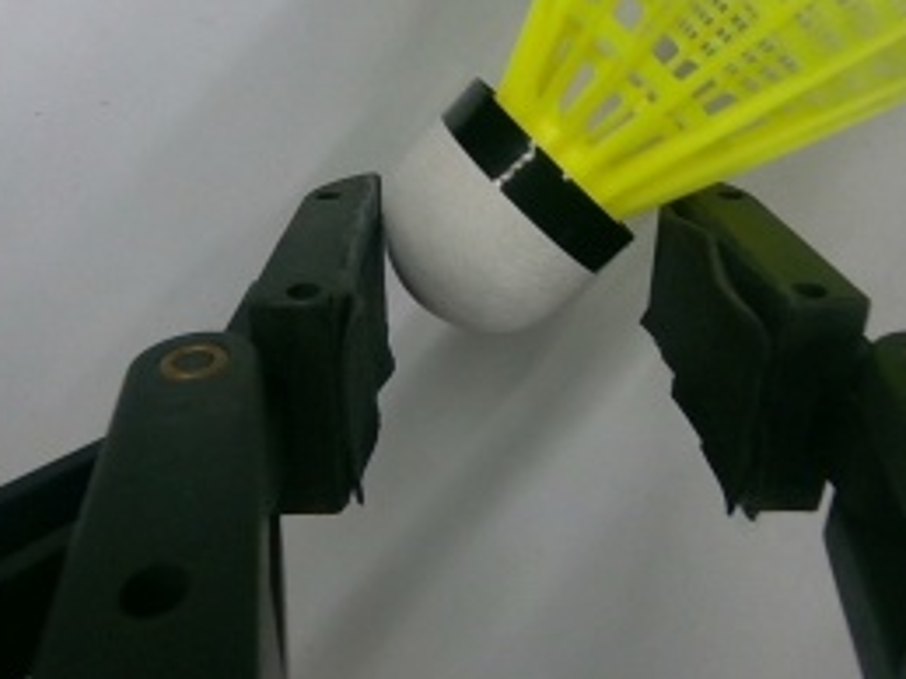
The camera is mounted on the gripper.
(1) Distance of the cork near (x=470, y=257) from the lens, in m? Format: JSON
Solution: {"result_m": 0.08}
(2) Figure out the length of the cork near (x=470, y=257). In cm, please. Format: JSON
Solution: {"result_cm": 2}
